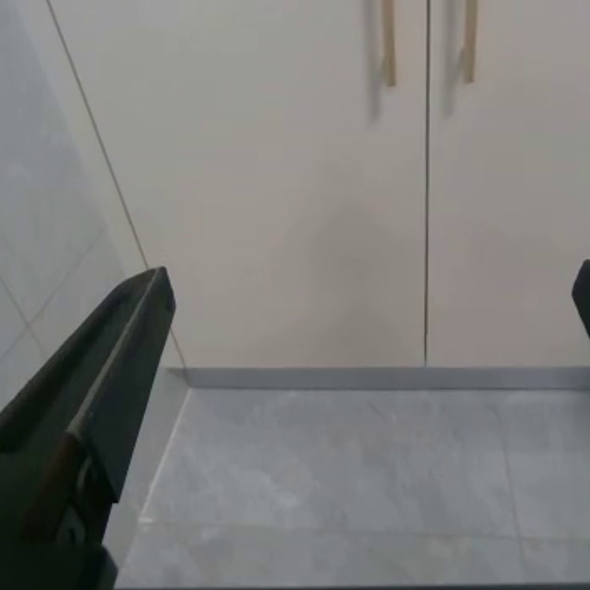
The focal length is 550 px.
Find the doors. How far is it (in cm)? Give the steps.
Position in the image: (422, 167)
Edges: (117, 183), (425, 183)
Span in the image = 425 - 117 = 308 px
True span ≈ 40.5 cm
Distance = focal length * true span / span in the image = 550 * 40.5 / 308 = 72.3 cm
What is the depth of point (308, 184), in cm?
70.8
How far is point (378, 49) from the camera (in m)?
0.60
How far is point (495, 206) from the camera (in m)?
0.71
